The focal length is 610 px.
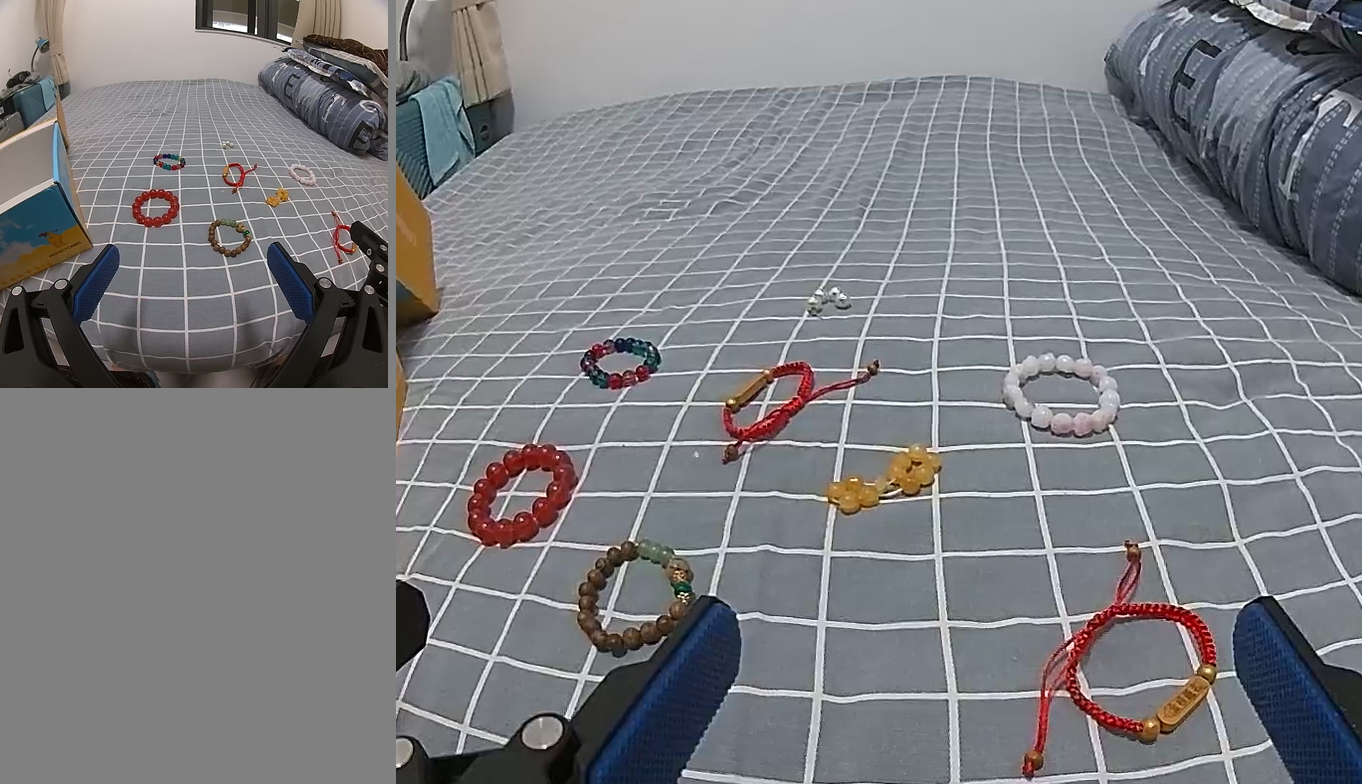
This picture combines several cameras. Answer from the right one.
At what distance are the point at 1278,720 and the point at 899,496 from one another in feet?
0.733

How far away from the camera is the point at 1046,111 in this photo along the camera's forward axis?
3.284ft

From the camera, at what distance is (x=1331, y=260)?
0.499 metres

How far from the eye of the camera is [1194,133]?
2.428 feet

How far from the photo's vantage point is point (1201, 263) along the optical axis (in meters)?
0.534

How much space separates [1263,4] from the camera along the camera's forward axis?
57.3 cm

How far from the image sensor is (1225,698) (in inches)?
7.08

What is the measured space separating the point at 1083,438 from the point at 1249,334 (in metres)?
0.186

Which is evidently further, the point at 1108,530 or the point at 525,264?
the point at 525,264

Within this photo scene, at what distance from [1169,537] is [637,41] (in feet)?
4.653

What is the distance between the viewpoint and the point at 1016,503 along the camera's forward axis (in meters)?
0.282

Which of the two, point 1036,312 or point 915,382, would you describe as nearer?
point 915,382

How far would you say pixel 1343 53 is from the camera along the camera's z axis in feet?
1.572

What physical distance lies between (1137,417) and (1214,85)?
62.1cm

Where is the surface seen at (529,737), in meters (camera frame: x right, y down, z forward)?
(-0.052, 0.046, 0.066)

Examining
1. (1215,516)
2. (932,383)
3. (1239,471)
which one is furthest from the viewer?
(932,383)

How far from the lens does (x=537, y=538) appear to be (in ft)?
0.901

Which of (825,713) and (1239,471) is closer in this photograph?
(825,713)

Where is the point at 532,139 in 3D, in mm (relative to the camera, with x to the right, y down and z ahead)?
(-798, -566, 1132)

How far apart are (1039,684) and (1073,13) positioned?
4.124 feet

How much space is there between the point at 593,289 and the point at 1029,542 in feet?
1.523

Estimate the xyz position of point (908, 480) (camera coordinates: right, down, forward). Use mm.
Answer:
(14, 42, 295)

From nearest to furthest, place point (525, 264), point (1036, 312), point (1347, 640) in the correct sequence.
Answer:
point (1347, 640) < point (1036, 312) < point (525, 264)
